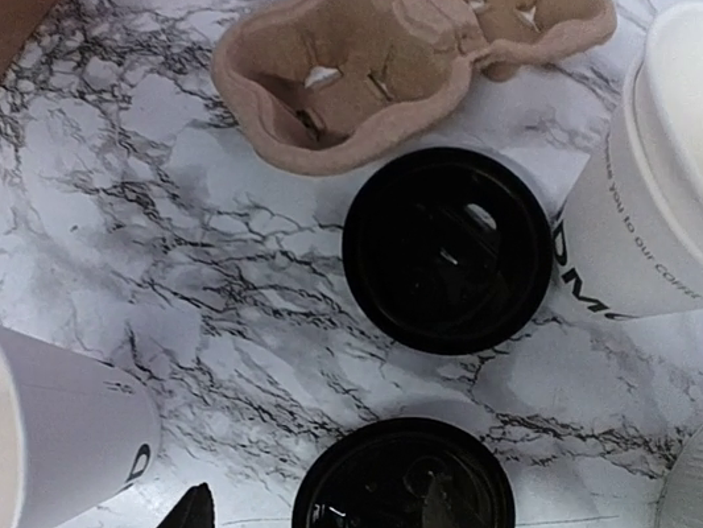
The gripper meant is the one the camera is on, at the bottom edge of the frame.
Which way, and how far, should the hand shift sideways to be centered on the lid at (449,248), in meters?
right 0.061 meters
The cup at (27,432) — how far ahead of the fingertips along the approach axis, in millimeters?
10 millimeters
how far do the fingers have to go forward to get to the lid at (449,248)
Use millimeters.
125 millimeters
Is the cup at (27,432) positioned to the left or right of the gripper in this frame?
left
